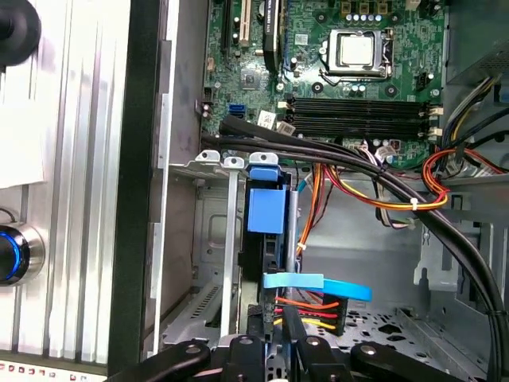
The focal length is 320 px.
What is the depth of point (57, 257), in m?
0.37
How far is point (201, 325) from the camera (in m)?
0.23
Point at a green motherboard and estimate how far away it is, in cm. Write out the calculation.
Location: (237, 77)
Endpoints: (206, 66), (441, 66)
Span in the image = 441 - 206 = 235 px
Real span ≈ 24.5 cm
Depth = focal length · real span / span in the image = 320 · 24.5 / 235 = 33.4 cm
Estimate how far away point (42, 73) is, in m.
0.37
